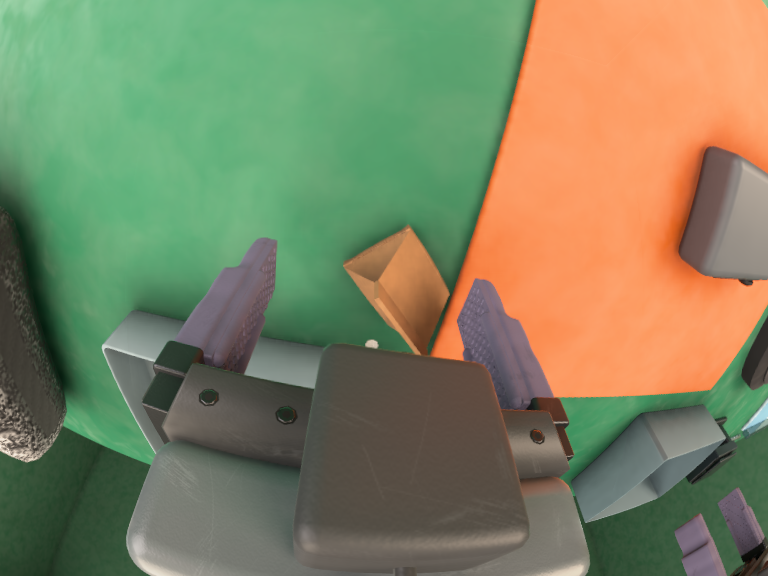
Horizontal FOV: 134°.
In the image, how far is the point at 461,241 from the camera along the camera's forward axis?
182mm

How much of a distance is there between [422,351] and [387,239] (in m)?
0.062

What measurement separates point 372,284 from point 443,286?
5.3 centimetres

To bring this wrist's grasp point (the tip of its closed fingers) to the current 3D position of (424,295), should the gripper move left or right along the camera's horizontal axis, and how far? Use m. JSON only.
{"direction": "right", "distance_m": 0.027}

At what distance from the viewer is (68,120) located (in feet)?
0.408

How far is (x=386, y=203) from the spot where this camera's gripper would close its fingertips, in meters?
0.044

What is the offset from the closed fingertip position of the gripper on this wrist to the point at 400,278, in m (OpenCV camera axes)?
(0.013, -0.002, 0.001)

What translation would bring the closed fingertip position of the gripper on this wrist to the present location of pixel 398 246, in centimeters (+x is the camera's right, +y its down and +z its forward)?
(1.3, -1.9, 1.2)

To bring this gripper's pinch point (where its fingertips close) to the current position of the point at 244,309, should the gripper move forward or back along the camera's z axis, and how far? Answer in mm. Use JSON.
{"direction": "back", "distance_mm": 55}

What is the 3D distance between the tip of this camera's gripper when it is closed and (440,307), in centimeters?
4.7

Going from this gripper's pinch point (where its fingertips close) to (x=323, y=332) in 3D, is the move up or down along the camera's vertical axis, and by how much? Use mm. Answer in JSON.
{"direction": "down", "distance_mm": 32}

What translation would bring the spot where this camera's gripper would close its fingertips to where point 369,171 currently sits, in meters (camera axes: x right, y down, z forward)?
(-0.002, -0.057, 0.003)

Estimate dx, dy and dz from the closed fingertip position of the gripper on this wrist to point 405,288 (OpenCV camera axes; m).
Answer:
(0.016, 0.003, 0.003)

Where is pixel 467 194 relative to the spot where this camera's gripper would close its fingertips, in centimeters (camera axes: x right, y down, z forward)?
(5.0, -4.8, 1.0)

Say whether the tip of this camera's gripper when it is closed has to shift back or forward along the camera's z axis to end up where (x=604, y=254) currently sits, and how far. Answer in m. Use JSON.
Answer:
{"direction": "forward", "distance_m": 0.022}

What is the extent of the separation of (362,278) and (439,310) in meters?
0.049

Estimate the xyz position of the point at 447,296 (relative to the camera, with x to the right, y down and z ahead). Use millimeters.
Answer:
(37, 5, 191)

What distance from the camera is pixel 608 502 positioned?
29.3 centimetres

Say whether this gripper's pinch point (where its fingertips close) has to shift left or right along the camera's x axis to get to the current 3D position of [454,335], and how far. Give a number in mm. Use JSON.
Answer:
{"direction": "right", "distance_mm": 51}

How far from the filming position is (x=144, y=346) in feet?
0.571
